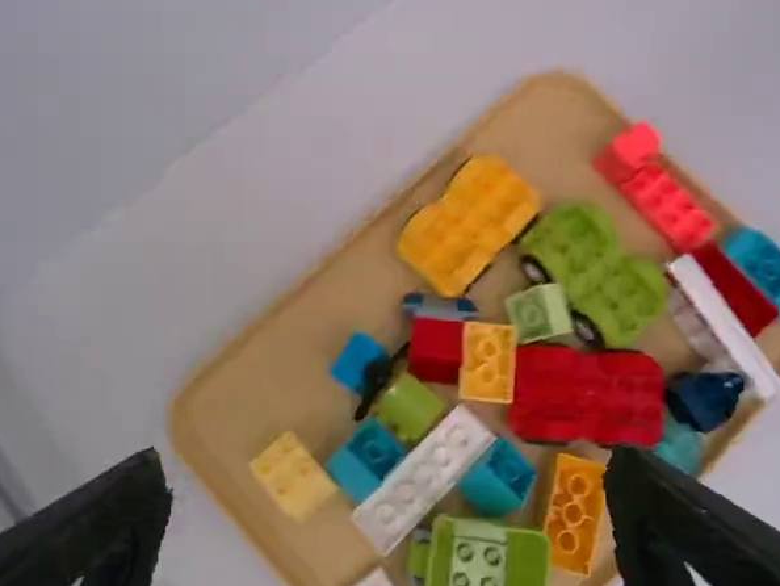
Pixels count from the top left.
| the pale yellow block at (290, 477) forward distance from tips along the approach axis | 16 centimetres |
